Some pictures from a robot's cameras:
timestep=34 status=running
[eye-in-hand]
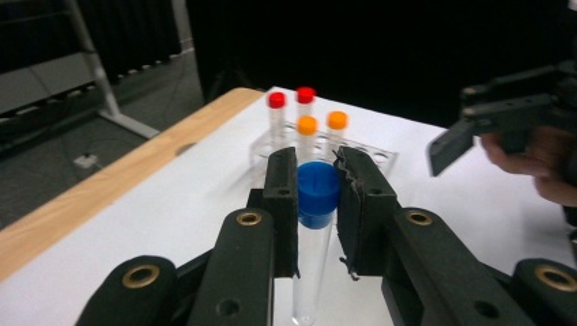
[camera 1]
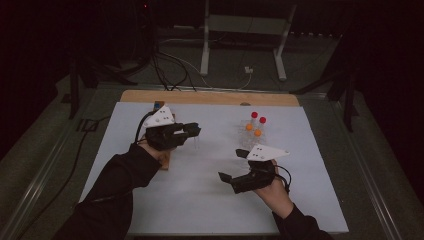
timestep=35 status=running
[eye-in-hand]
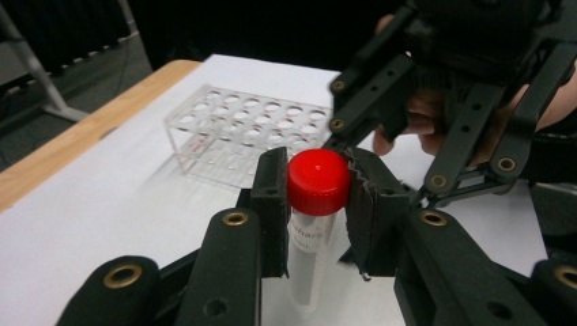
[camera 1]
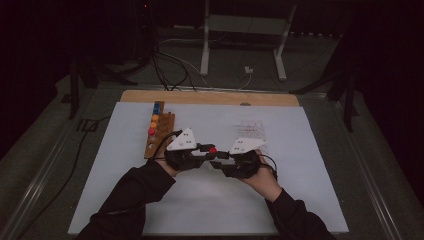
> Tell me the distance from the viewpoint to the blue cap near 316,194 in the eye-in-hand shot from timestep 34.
9.2 centimeters
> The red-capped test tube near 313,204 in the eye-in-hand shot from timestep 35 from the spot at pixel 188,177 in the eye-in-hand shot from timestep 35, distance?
27.0 centimeters
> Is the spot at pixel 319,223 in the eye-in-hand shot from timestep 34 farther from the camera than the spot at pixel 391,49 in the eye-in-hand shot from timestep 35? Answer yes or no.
No
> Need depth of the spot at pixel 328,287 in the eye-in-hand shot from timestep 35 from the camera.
23.7 centimeters
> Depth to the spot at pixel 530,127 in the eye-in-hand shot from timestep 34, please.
19.3 centimeters
